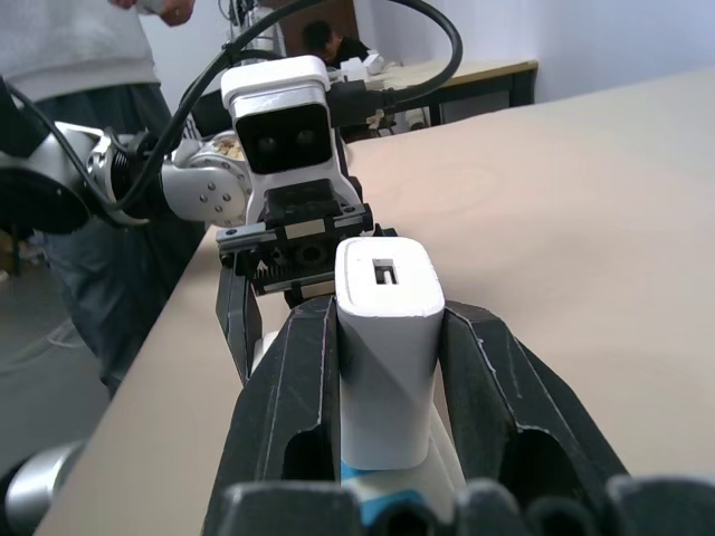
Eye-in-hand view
<question>Based on this photo, what's the distance between the surface at <134, 120> and the surface at <398, 354>? Round it.</question>
<answer>97 centimeters</answer>
<question>How far is the surface at <248, 324> from where the picture was taken? Round it.</question>
<answer>17 centimeters</answer>
<question>Say the depth of the person at <78, 46>. Round it.</question>
<answer>79 centimeters</answer>
<question>the surface at <134, 120> further from lens than the surface at <359, 250></question>
<answer>yes</answer>
<question>What's the range from the camera to the surface at <54, 204>? Round it.</question>
<answer>30 centimeters</answer>
